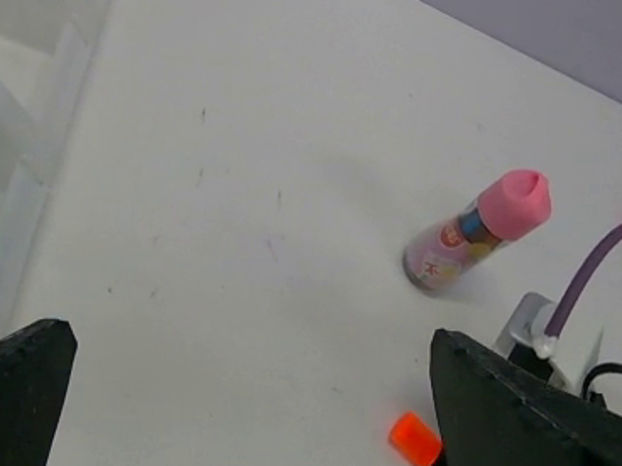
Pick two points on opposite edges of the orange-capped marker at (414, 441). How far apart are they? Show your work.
Real size: about 3.7 cm
Edges: (395, 422), (434, 461)
Size in the image = sqrt((434 - 395)^2 + (461 - 422)^2) = 55 px
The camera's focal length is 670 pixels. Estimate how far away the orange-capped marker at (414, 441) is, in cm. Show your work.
Distance from the camera = focal length * real size / size in the image = 670 * 3.7 / 55 = 45.1 cm
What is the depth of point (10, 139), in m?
0.374
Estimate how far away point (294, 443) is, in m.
0.435
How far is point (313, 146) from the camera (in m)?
0.554
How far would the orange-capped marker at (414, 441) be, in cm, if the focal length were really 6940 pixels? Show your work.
Distance from the camera = focal length * real size / size in the image = 6940 * 3.7 / 55 = 466.9 cm
